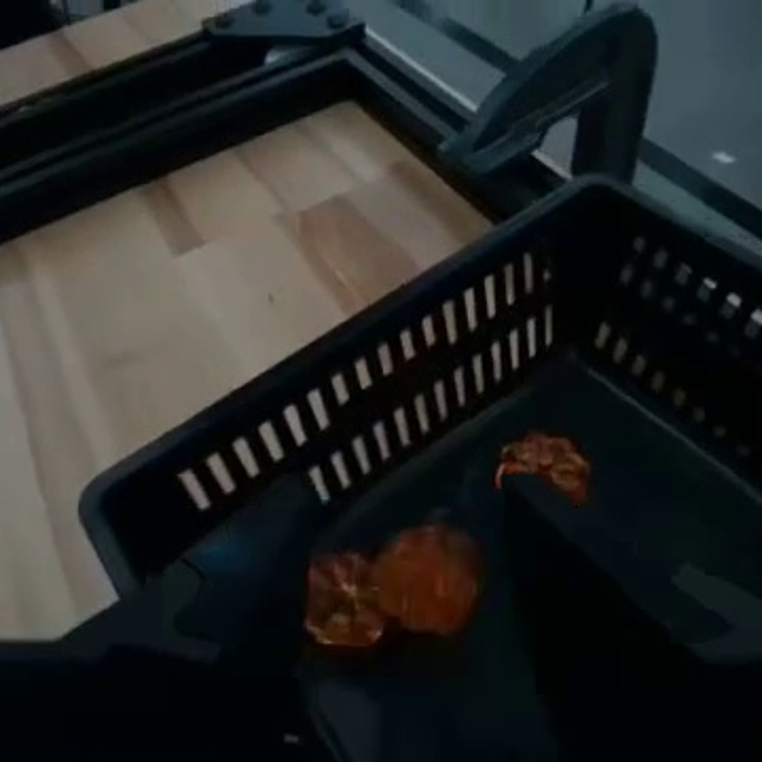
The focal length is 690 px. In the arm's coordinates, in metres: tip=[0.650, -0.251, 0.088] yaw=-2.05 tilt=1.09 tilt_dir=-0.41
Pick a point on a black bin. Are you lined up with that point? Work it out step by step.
Black bin: at (756, 403)
Spot straight below the gripper: (424, 655)
Gap right in the image ≈ 0.086 m
Gap up in the image ≈ 0.048 m
Image right, in the arm's axes = (cos(yaw), sin(yaw)) = (cos(-2.05), sin(-2.05)) = (-0.461, -0.887)
Image up, in the arm's axes = (-sin(yaw), cos(yaw)) = (0.887, -0.461)
Move = gap right × image right + gap up × image up = 0.086 × (-0.461, -0.887) + 0.048 × (0.887, -0.461) = (0.003, -0.098) m
New position = tip + move = (0.650, -0.251) + (0.003, -0.098) = (0.653, -0.349) m
Distance to move = √(0.003² + (-0.098)²) = 0.098 m
Lined up (within 0.02 m)? 0.098 ≥ 0.02, so no
